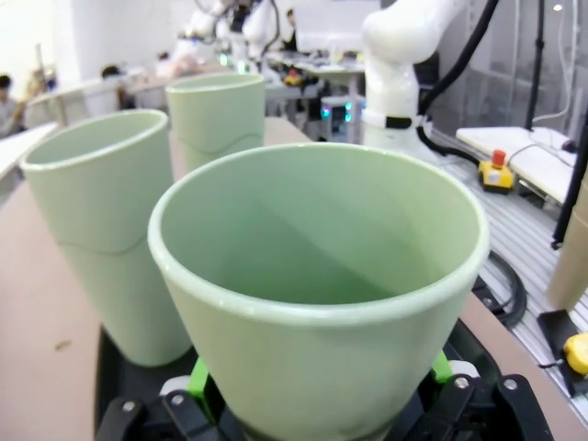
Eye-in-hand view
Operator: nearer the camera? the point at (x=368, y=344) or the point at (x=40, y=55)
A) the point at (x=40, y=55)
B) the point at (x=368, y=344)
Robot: B
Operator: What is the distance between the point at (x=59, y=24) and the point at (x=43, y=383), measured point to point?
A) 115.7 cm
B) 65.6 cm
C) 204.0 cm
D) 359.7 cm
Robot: D
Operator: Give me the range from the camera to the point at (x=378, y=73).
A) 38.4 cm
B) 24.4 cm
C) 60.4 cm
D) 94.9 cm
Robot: C
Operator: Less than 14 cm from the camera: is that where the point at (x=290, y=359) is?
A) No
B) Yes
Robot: B
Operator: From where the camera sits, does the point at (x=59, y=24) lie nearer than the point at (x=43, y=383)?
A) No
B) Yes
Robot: A
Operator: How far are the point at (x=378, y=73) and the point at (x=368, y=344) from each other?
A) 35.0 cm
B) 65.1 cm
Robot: B
